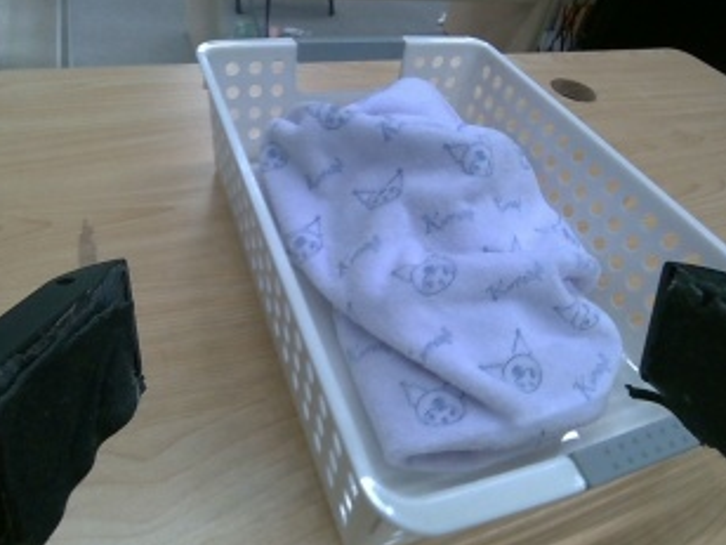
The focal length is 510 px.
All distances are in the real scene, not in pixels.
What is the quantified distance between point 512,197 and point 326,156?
104 millimetres

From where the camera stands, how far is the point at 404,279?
0.761 feet

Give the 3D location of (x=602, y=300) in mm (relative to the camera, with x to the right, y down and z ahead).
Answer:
(141, 17, 310)

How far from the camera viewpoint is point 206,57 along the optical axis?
0.957 ft

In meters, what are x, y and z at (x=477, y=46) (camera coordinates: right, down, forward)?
(0.082, -0.164, 0.374)

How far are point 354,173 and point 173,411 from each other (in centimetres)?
14.9

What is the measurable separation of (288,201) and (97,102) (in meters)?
0.219

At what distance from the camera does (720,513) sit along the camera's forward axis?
0.244 meters

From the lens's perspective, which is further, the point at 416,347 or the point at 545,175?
the point at 545,175

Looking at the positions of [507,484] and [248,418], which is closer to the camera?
[507,484]

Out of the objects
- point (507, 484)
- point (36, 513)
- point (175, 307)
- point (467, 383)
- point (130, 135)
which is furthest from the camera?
point (130, 135)

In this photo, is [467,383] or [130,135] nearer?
[467,383]

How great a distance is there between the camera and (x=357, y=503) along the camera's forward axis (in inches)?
6.38

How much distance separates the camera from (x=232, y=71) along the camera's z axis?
0.315m

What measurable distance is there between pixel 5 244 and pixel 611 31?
164.8 centimetres

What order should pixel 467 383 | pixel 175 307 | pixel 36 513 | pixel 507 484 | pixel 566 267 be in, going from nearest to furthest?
pixel 36 513 → pixel 507 484 → pixel 467 383 → pixel 566 267 → pixel 175 307

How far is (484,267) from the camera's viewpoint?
23.0 centimetres

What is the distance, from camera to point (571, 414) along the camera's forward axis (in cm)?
22.0

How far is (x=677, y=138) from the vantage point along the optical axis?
510 millimetres

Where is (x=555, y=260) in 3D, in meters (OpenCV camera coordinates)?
(0.086, -0.005, 0.234)

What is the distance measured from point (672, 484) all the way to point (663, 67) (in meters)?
0.570

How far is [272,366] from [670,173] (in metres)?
0.398

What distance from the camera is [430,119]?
287mm
